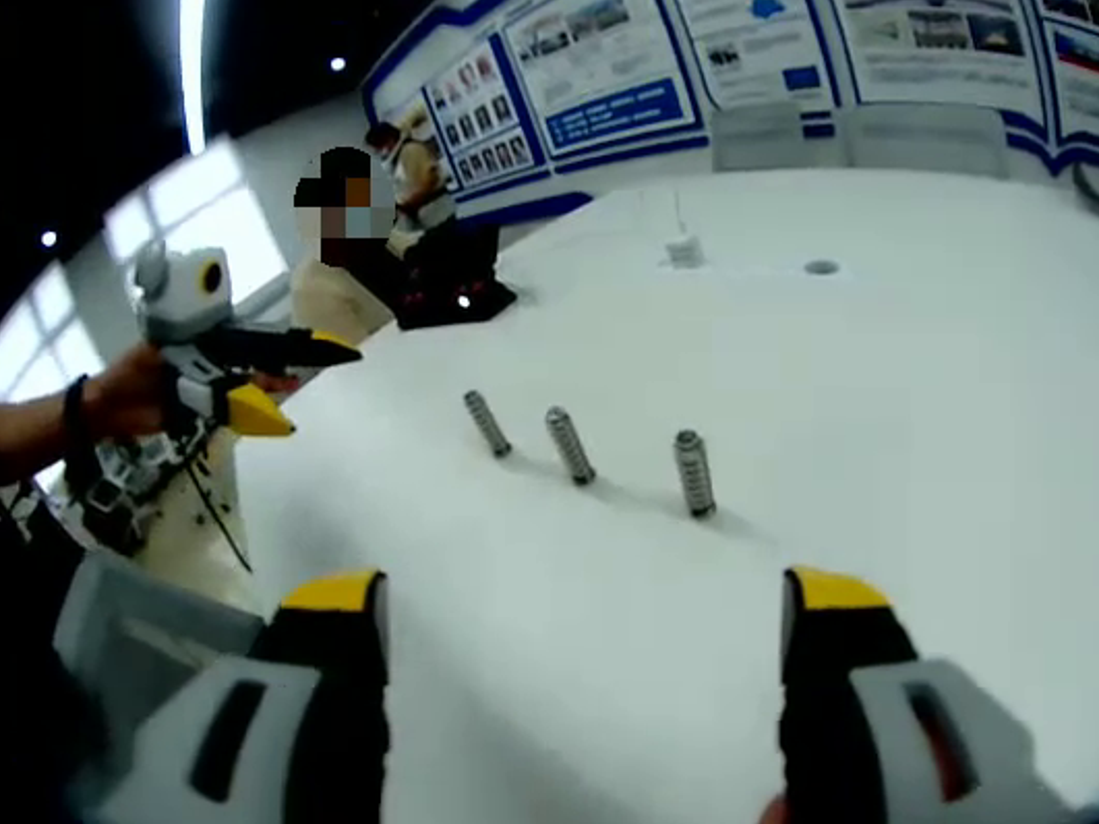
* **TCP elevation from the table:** 84 millimeters
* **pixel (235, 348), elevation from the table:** 167 millimeters
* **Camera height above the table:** 198 millimeters
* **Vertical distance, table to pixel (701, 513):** 0 millimeters
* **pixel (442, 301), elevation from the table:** 33 millimeters
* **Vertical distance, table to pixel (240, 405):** 142 millimeters
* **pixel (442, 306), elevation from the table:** 27 millimeters
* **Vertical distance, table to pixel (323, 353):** 124 millimeters
